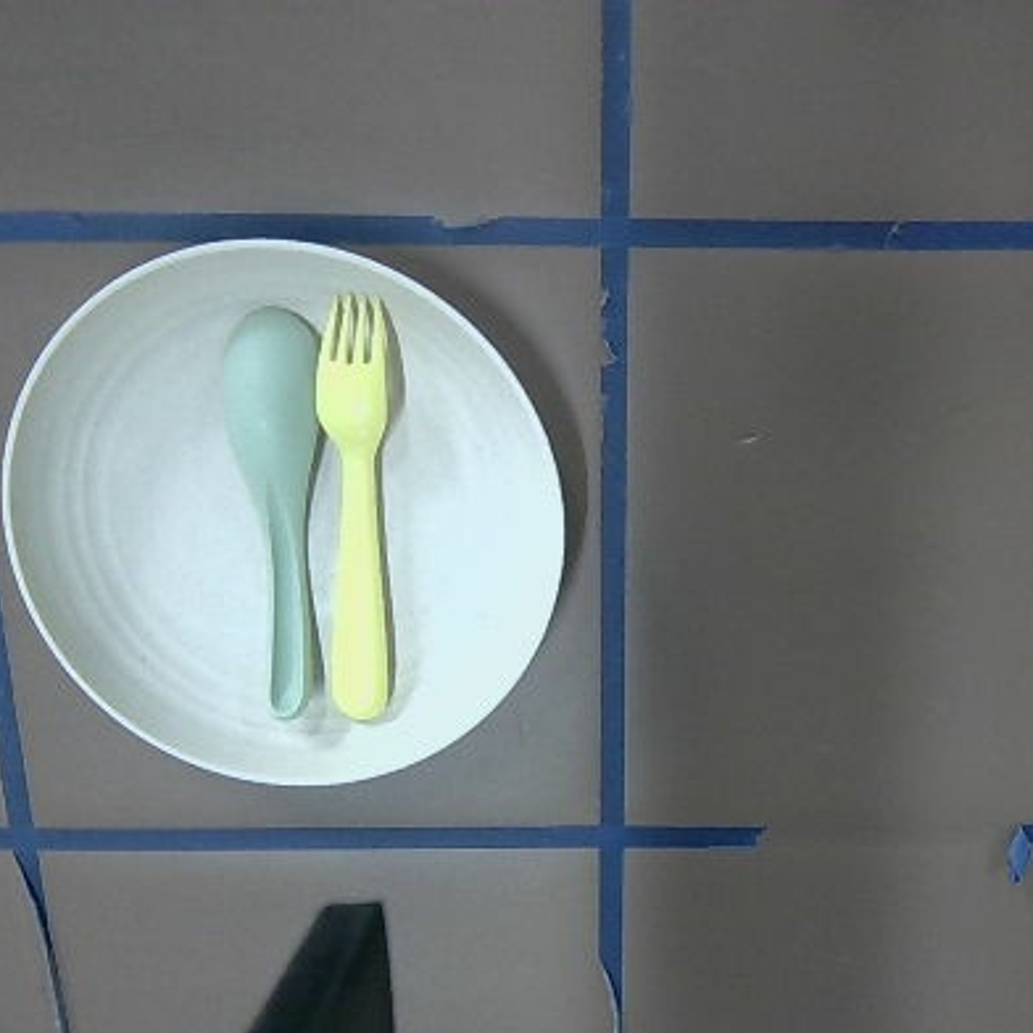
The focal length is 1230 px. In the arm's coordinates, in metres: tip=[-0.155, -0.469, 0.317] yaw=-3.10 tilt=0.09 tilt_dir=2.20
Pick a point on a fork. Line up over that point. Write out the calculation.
Fork: pixel (359, 528)
Spot straight below the gripper: (675, 498)
Gap right in the picture ≈ -0.117 m
Gap up in the picture ≈ -0.006 m
Picture right, in the arm's axes = (cos(yaw), sin(yaw)) = (cos(-3.10), sin(-3.10)) = (-0.999, -0.042)
Picture up, in the arm's axes = (-sin(yaw), cos(yaw)) = (0.042, -0.999)
Move = gap right × picture right + gap up × picture up = -0.117 × (-0.999, -0.042) + (-0.006) × (0.042, -0.999) = (0.117, 0.011) m
Target = tip + move = (-0.155, -0.469) + (0.117, 0.011) = (-0.038, -0.458) m
Distance to move = √(0.117² + 0.011²) = 0.118 m
Lined up before moving (within 0.02 m)? 0.118 ≥ 0.02, so no
